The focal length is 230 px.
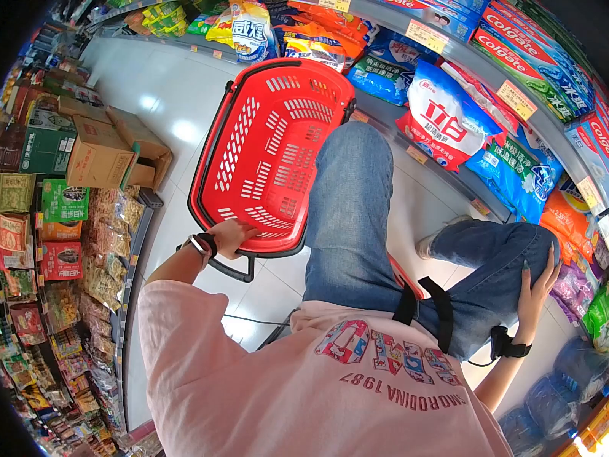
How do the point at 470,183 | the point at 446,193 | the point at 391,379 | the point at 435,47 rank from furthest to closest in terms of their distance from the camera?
1. the point at 446,193
2. the point at 470,183
3. the point at 435,47
4. the point at 391,379

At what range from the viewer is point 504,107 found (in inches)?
12.44

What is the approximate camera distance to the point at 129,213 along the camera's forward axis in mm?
835

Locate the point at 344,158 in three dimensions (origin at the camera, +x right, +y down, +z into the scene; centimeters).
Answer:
(5.8, -10.6, 33.7)

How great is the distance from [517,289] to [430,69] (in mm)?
488

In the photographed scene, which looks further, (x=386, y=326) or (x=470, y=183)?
(x=470, y=183)

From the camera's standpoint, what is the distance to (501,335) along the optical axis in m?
0.277

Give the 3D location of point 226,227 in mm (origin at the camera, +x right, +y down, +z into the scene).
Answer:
(-170, -3, 490)

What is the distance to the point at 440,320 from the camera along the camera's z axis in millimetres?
328

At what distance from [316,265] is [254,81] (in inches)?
18.69

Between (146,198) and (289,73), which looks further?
(146,198)

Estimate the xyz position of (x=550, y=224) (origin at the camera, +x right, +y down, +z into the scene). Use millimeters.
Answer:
(615, -17, 339)

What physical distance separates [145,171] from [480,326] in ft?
4.357

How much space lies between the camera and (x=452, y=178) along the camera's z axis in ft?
1.919

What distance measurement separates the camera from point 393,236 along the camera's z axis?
2.455 feet

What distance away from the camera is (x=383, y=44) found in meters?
0.540

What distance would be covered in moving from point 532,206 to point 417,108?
400 mm

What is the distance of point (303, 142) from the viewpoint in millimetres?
748

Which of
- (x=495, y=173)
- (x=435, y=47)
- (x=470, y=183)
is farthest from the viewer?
(x=470, y=183)

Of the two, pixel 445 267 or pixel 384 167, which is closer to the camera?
pixel 384 167

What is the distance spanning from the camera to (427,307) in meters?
0.356

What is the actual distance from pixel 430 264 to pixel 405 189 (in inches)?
10.62

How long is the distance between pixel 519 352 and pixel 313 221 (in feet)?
1.437
